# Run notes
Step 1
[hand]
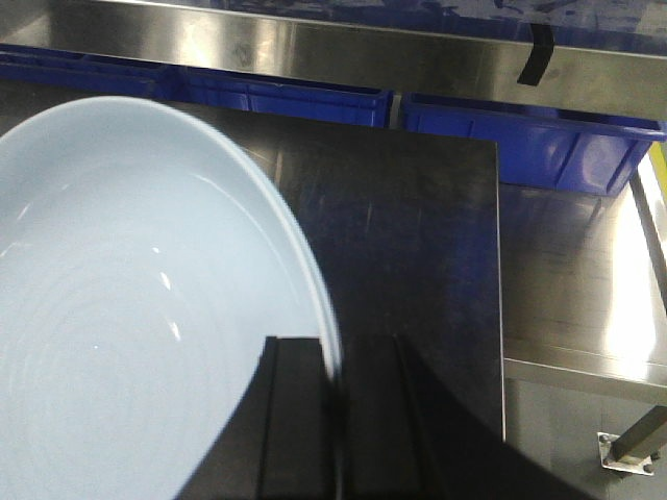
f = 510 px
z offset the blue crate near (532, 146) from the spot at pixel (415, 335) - 26 inches
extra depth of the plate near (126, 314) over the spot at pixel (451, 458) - 4 inches
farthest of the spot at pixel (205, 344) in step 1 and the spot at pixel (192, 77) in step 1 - the spot at pixel (192, 77) in step 1
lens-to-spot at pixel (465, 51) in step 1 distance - 17 inches
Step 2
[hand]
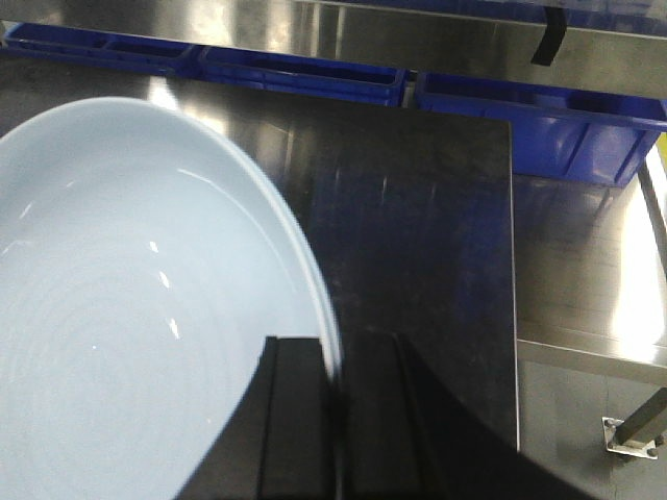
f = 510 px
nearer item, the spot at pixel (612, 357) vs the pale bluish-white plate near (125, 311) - the pale bluish-white plate near (125, 311)
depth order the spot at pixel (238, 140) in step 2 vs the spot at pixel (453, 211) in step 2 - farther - the spot at pixel (238, 140) in step 2
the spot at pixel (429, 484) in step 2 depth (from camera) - 3 inches
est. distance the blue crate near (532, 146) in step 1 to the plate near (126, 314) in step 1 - 39 inches
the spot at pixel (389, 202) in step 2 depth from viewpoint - 18 inches
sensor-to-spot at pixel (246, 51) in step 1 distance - 19 inches
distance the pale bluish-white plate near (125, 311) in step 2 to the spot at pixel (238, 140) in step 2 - 14 inches
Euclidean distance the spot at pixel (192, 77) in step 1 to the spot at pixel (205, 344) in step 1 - 38 inches
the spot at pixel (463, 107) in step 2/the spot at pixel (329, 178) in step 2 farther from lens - the spot at pixel (463, 107) in step 2
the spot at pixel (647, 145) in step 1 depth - 39 inches
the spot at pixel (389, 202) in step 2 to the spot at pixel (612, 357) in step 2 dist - 22 inches
